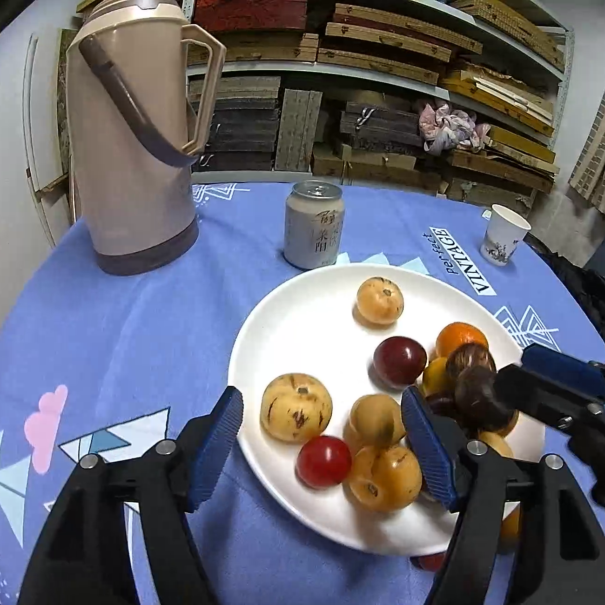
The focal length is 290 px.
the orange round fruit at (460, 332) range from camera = 8.4 in
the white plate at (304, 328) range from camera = 9.6 in
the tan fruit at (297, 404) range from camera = 6.1 in
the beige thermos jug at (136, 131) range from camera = 7.1 in
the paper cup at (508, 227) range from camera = 13.8 in
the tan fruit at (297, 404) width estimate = 1.6 in
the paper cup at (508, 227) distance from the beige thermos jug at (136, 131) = 19.1 in
